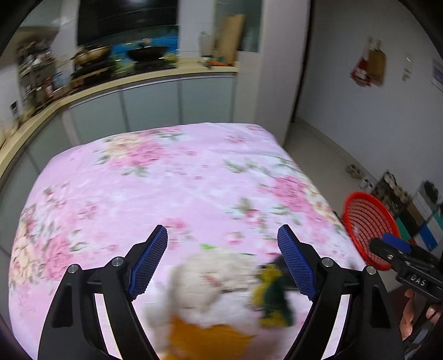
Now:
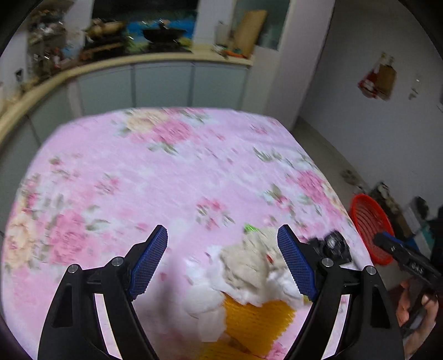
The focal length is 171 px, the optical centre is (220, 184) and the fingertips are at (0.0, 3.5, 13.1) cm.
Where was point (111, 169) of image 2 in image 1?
[91, 196]
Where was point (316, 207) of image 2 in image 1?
[294, 216]
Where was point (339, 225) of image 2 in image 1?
[323, 234]
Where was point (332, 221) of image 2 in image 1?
[314, 230]
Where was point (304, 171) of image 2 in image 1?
[282, 177]
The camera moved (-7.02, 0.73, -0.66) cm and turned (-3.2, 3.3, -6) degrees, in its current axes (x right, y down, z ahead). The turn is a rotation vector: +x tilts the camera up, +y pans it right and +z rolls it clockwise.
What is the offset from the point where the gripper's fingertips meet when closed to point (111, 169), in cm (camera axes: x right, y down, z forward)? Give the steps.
Match in image 1: (91, 196)
Lens distortion: too large to triangulate
Depth ≈ 23.5 cm
Right of the camera ≈ -17.8 cm
Down from the camera ≈ -2.3 cm
From the fingertips = (right, down, depth) - fingertips = (-17.8, -2.3, 23.5) - (0.0, 3.5, 13.1) = (-17.8, -5.8, 10.4) cm
Is that point where the fingertips would close? no
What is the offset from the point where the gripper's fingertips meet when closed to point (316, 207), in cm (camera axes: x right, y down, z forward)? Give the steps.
Match in image 1: (294, 216)
Lens distortion: too large to triangulate
Depth ≈ 25.9 cm
Right of the camera ≈ 16.4 cm
Down from the camera ≈ 4.0 cm
From the fingertips = (right, down, depth) - fingertips = (16.4, 4.0, 25.9) - (0.0, 3.5, 13.1) = (16.4, 0.5, 12.8) cm
Is that point where the fingertips would close? no
